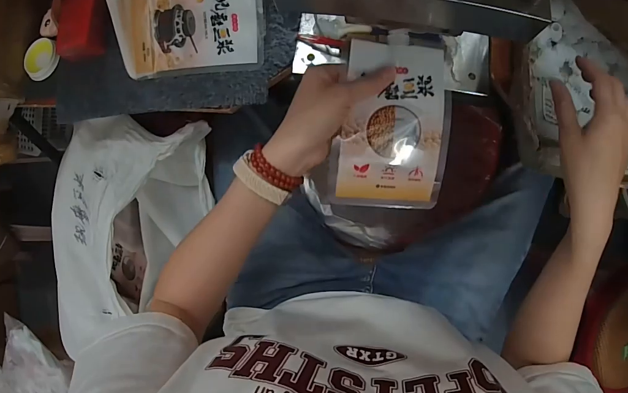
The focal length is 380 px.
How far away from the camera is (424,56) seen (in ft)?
1.058

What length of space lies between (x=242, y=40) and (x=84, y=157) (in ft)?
0.919

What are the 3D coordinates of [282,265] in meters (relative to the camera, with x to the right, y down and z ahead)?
(-0.045, 0.096, 0.523)

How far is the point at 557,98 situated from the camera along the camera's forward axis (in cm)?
26.6

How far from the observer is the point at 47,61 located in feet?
1.318

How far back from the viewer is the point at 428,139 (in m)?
0.336

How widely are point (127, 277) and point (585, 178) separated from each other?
2.452 feet

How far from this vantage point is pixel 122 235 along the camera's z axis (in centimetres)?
60.7

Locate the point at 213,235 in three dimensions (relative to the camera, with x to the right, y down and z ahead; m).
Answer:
(-0.092, 0.036, 0.337)

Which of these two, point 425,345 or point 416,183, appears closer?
point 425,345

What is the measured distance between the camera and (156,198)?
62.2cm

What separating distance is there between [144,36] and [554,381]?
562 mm

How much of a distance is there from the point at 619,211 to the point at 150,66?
1047 millimetres

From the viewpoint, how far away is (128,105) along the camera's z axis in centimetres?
40.5

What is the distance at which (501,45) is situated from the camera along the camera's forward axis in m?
0.359

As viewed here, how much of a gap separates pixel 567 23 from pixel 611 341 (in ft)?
2.276

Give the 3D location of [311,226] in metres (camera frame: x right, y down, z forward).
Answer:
(-0.004, 0.045, 0.568)

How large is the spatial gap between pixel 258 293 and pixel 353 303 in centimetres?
19.2

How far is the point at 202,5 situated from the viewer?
36.5 cm
